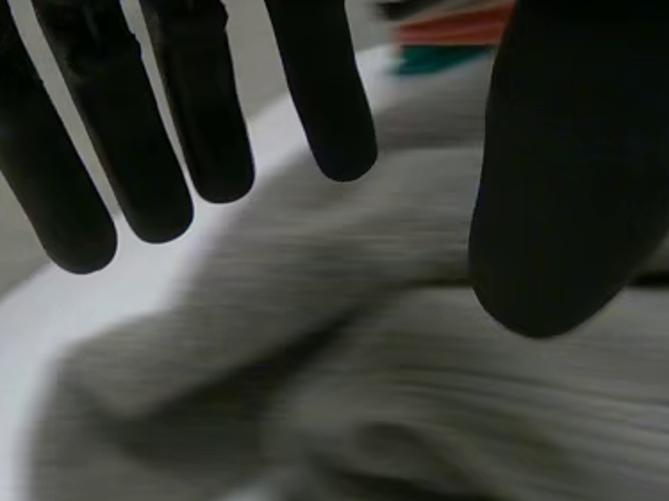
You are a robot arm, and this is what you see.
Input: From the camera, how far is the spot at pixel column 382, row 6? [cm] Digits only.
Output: 58.9
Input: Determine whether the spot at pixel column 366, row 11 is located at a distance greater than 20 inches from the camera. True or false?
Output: True.
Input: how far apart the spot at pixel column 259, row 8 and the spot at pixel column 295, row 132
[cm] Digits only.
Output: 26.7
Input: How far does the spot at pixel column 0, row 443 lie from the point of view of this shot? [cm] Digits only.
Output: 39.8
